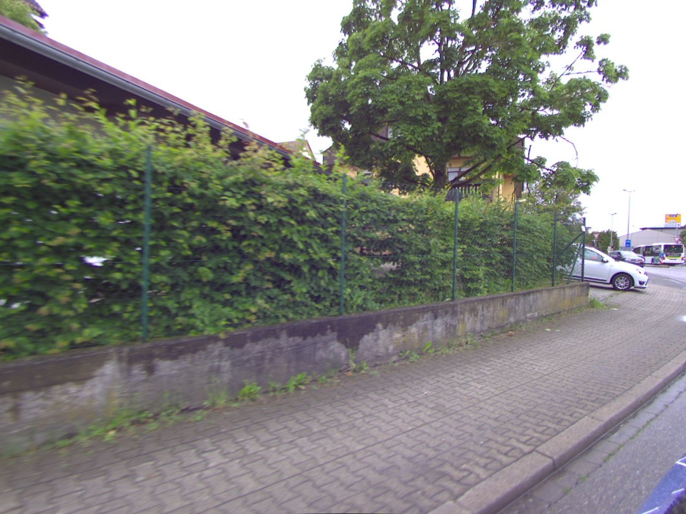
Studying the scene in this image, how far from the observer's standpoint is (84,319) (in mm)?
3567

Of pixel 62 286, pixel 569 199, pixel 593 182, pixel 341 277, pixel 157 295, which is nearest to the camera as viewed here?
pixel 62 286

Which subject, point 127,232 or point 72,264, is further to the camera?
point 127,232

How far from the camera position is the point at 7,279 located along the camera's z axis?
3175 mm

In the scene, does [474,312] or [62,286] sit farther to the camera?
[474,312]

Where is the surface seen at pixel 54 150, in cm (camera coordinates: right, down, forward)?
(-222, -78, 329)

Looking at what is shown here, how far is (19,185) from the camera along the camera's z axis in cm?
317

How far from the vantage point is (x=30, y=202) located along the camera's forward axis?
3.18 metres

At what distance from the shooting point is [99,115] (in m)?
3.63

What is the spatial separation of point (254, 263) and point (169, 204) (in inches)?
40.6

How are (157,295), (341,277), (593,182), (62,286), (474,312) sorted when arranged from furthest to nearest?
(593,182) → (474,312) → (341,277) → (157,295) → (62,286)

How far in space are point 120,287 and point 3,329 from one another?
35.1 inches

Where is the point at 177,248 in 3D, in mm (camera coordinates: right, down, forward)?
(-1510, -72, 3904)

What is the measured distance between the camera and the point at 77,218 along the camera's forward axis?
3.44 m

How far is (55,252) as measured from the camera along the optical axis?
3335mm

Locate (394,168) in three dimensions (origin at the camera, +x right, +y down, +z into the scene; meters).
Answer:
(1.80, -2.99, 14.88)

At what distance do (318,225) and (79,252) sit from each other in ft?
7.93

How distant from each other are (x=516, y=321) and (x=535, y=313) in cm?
87

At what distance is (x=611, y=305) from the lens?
10.9 meters

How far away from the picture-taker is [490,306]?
6.69 metres

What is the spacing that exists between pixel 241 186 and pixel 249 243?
1.87ft

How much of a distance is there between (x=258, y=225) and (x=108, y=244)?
1.42 metres

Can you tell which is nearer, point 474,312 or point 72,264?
point 72,264
